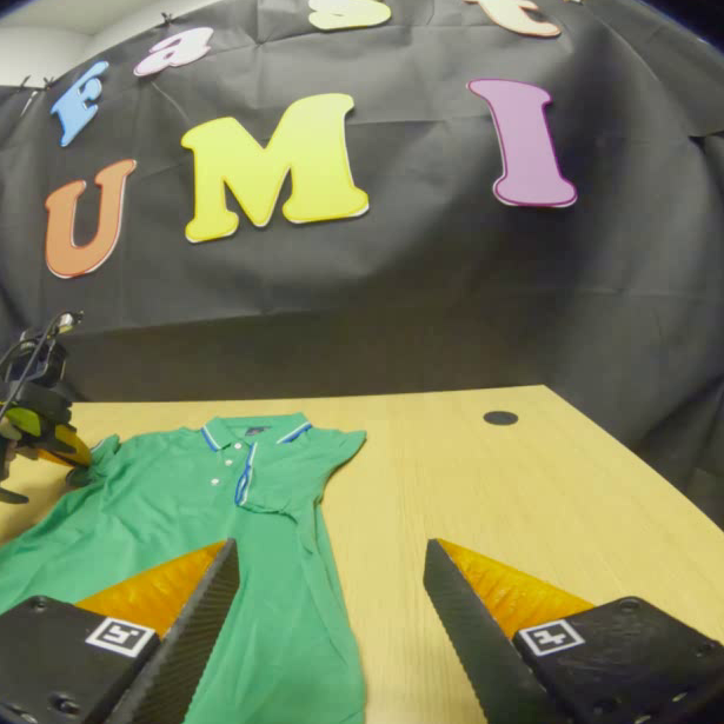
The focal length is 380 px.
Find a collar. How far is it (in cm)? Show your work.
Position in the image: (285, 424)
Opposite edges: (201, 435), (309, 425)
Span in pixels = √((309 - 201)² + (435 - 425)²) = 108 px
Physical span ≈ 16.6 cm
Distance = focal length · physical span / span in pixels = 380 · 16.6 / 108 = 58.4 cm
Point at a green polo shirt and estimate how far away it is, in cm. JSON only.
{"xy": [191, 486], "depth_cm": 41.3}
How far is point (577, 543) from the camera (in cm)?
25.4
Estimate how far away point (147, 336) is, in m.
0.687
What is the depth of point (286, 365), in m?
0.680
